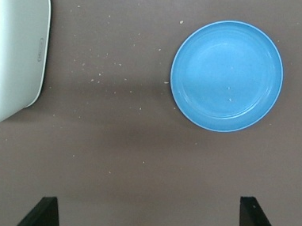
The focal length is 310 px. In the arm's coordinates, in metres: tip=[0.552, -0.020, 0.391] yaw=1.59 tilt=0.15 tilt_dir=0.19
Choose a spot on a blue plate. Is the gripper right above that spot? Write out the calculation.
Blue plate: at (226, 76)
Where the gripper would land: (158, 69)
Gap right in the picture ≈ 0.122 m
Gap up in the picture ≈ -0.015 m
Picture right, in the arm's axes = (cos(yaw), sin(yaw)) = (cos(1.59), sin(1.59)) = (-0.019, 1.000)
Picture up, in the arm's axes = (-sin(yaw), cos(yaw)) = (-1.000, -0.019)
Move = gap right * picture right + gap up * picture up = 0.122 * (-0.019, 1.000) + (-0.015) * (-1.000, -0.019) = (0.013, 0.122) m
Target = tip + move = (0.552, -0.020) + (0.013, 0.122) = (0.565, 0.102) m
Length of the move = sqrt(0.013^2 + 0.122^2) = 0.123 m
Lined up (within 0.02 m)? 0.123 >= 0.02, so no
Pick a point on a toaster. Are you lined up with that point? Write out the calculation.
Toaster: at (9, 37)
Where the gripper would land: (158, 69)
Gap right in the picture ≈ -0.184 m
Gap up in the picture ≈ 0.074 m
Picture right, in the arm's axes = (cos(yaw), sin(yaw)) = (cos(1.59), sin(1.59)) = (-0.019, 1.000)
Picture up, in the arm's axes = (-sin(yaw), cos(yaw)) = (-1.000, -0.019)
Move = gap right * picture right + gap up * picture up = -0.184 * (-0.019, 1.000) + 0.074 * (-1.000, -0.019) = (-0.071, -0.185) m
Target = tip + move = (0.552, -0.020) + (-0.071, -0.185) = (0.481, -0.205) m
Length of the move = sqrt((-0.071)^2 + (-0.185)^2) = 0.198 m
Lined up (within 0.02 m)? 0.198 >= 0.02, so no
